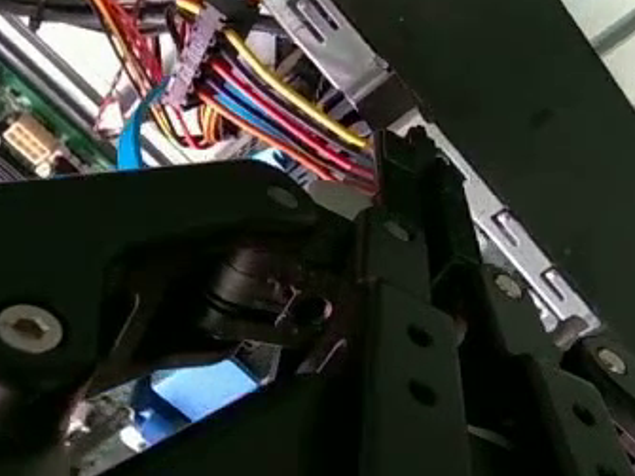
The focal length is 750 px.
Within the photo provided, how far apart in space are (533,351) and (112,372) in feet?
0.195

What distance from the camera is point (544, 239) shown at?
0.593ft

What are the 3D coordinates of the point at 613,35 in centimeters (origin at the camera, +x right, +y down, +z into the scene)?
(13.3, -9.2, 33.1)

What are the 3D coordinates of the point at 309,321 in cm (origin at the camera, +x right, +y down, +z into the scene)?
(-0.1, 1.3, 11.6)

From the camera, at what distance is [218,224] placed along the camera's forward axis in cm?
10.1

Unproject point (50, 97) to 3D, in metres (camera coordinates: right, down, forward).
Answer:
(-0.119, -0.063, 0.341)

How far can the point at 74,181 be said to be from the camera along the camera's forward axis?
0.094 metres

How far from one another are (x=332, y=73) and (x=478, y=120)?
34mm

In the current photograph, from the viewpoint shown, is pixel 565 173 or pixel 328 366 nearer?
pixel 328 366

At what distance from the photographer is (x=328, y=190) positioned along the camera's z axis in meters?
0.140

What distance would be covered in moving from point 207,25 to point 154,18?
0.414ft

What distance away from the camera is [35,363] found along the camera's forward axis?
6.9 centimetres

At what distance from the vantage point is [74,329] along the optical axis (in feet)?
0.244

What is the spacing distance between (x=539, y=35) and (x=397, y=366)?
0.098m

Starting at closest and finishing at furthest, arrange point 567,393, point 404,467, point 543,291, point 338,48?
point 404,467, point 567,393, point 338,48, point 543,291

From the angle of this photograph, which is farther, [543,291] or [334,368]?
[543,291]

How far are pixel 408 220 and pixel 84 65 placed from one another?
25.2 centimetres

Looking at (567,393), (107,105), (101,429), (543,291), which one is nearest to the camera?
(567,393)

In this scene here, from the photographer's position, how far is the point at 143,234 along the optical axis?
3.62 inches

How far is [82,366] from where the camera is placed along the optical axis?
2.81 inches

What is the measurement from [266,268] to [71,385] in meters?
0.044

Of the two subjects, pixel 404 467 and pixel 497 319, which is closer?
pixel 404 467

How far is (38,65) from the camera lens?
33.5cm
